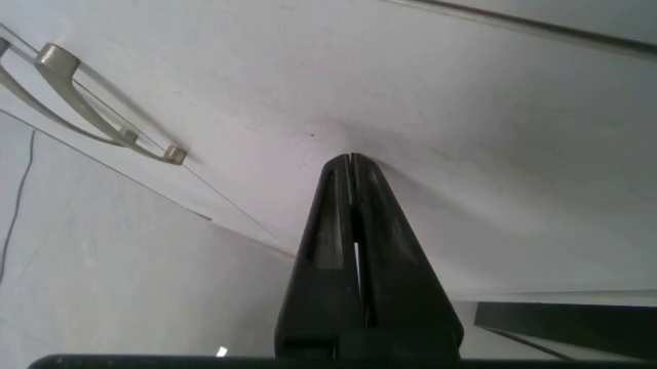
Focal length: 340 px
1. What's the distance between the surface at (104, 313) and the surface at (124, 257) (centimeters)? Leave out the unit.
15.2
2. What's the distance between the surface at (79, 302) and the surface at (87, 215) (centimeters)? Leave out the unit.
24.6
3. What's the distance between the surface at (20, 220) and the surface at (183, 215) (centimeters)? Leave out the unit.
54.0
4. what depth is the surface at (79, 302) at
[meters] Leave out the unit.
0.914
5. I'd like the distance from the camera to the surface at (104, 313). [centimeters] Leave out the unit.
89.7
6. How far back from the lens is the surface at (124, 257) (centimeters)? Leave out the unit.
92.6
